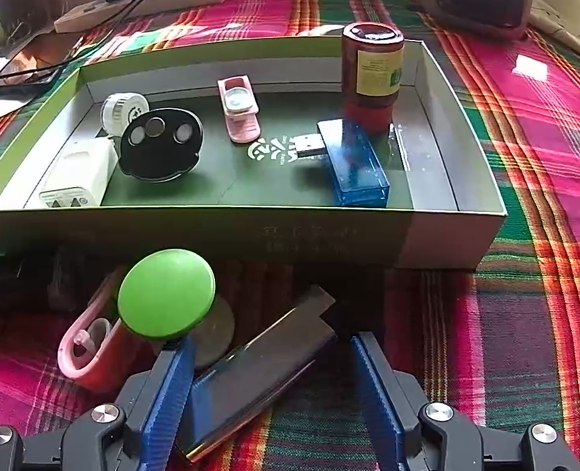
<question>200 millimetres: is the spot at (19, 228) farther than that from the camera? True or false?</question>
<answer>false</answer>
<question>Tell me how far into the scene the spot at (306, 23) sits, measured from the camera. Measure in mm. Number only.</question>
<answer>323</answer>
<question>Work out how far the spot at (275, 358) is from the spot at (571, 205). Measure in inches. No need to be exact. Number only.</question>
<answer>7</answer>
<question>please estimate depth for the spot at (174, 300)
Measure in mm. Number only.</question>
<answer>110</answer>
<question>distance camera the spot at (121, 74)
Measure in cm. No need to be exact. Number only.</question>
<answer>23</answer>
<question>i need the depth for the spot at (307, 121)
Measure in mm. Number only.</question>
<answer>209</answer>
